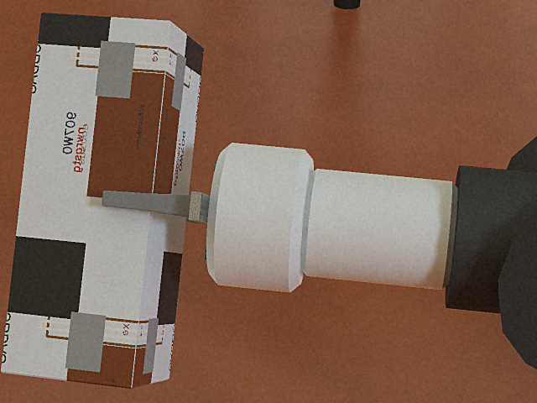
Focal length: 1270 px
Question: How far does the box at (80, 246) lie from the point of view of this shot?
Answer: Approx. 0.624 meters.

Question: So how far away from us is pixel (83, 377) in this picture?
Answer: Approx. 0.619 meters.

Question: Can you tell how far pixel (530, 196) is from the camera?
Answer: Approx. 0.610 meters.

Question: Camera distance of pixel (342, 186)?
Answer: Approx. 0.627 meters.

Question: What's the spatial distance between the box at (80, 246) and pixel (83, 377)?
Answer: Approx. 0.064 meters.

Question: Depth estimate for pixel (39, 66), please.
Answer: Approx. 0.635 meters.

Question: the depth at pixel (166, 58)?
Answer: Approx. 0.622 meters.

